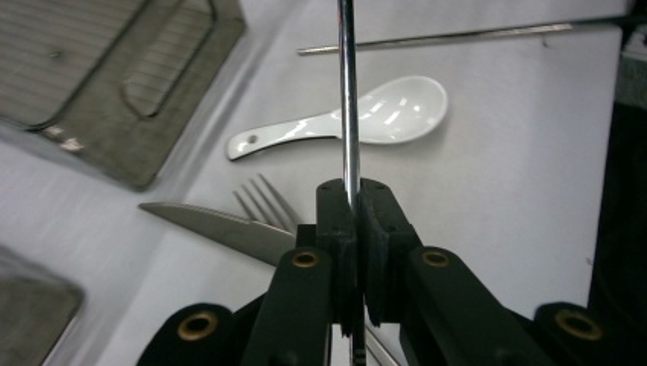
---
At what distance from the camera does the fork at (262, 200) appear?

~19.7 cm.

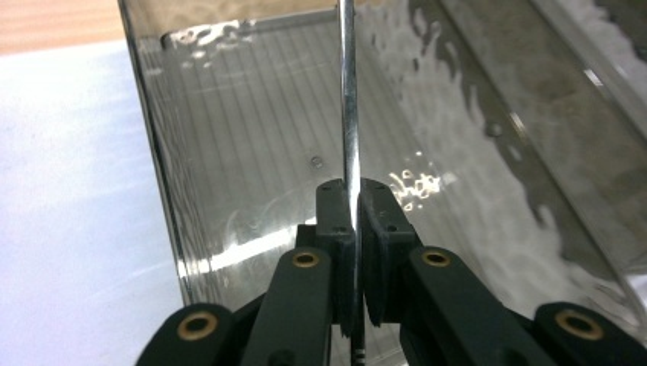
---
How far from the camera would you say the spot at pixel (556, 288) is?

~20.3 cm.

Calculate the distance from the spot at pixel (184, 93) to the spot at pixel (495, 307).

~21.7 cm.

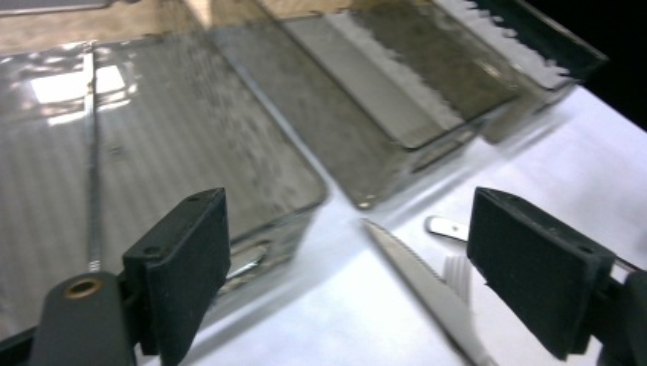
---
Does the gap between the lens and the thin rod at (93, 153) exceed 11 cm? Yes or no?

Yes.

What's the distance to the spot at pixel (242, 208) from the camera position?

~23.3 cm.

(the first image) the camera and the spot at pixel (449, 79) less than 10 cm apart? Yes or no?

No.

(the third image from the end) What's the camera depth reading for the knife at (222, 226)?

~18.0 cm.

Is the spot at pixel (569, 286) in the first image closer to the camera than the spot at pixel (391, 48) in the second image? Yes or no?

Yes.

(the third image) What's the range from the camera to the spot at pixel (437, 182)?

~30.0 cm.

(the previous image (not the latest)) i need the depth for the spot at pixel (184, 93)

~21.8 cm.

